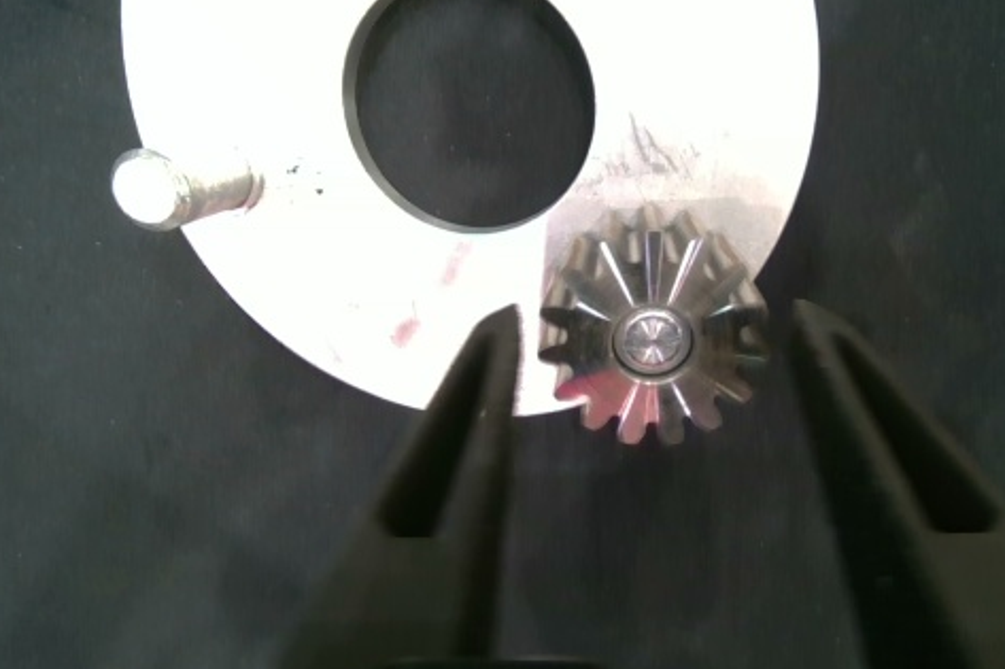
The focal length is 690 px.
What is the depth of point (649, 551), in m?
0.19
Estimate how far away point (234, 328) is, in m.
0.17
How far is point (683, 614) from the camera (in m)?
0.19
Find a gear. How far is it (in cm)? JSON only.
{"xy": [655, 306], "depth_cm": 11.8}
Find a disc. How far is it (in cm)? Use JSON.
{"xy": [358, 279], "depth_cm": 15.3}
